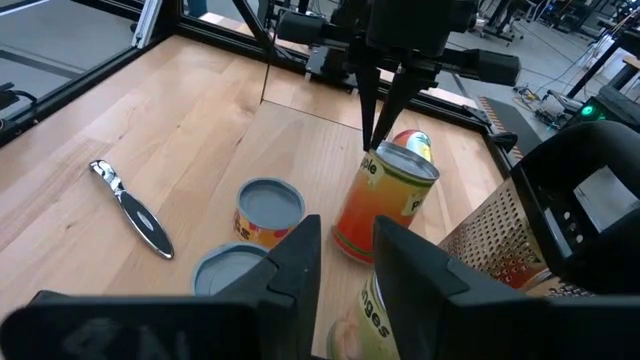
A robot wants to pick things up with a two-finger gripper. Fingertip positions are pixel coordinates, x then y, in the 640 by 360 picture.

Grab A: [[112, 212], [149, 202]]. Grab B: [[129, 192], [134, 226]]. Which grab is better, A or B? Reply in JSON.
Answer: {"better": "A", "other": "too_narrow"}

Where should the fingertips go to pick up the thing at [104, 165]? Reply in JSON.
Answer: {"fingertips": [[110, 217], [149, 200]]}

